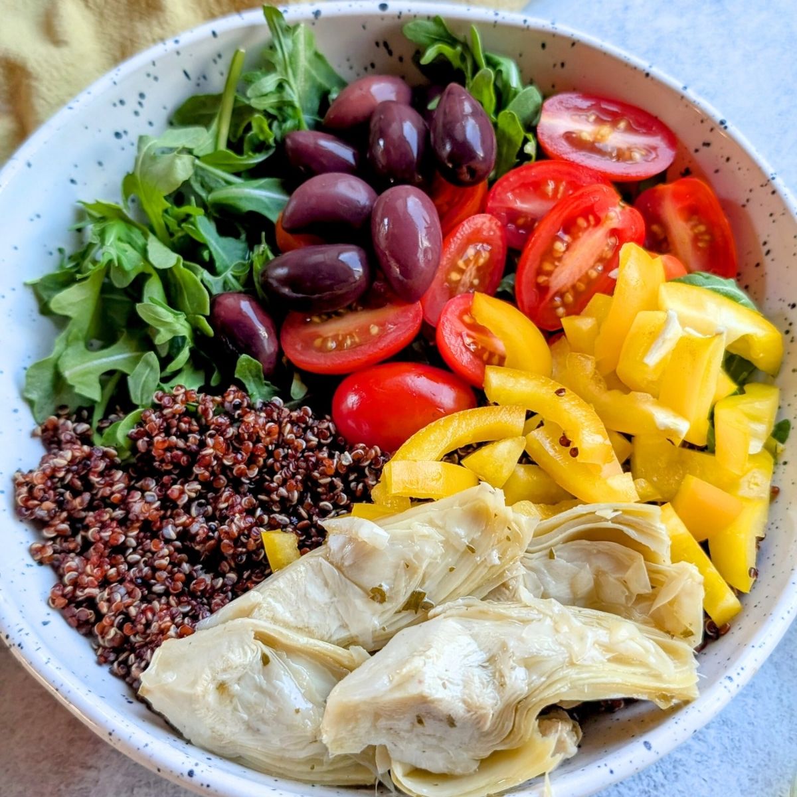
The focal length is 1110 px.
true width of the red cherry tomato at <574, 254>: 2.3 cm
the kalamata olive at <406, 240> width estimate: 1.5 cm
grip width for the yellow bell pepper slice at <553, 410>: 0.8 cm
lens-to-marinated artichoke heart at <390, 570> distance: 22.3 cm
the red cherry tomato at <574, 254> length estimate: 3.5 cm
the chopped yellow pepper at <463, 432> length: 3.0 cm
